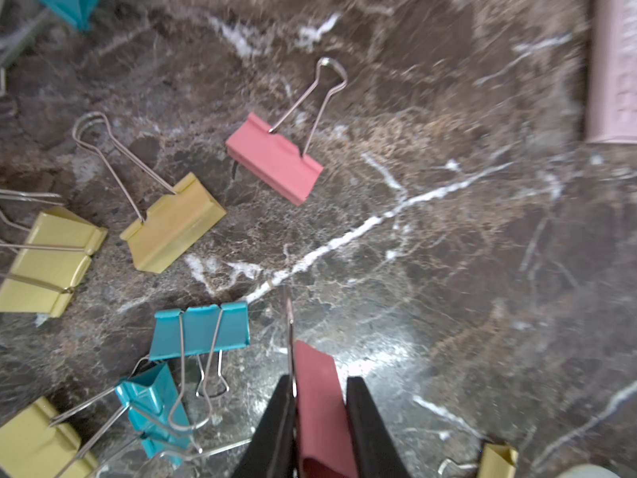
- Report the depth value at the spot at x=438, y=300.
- 193 mm or so.
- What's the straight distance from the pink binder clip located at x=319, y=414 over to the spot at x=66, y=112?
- 186 mm or so.
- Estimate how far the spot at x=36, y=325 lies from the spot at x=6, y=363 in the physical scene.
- Roughly 25 mm.
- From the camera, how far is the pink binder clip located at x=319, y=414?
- Close to 81 mm.
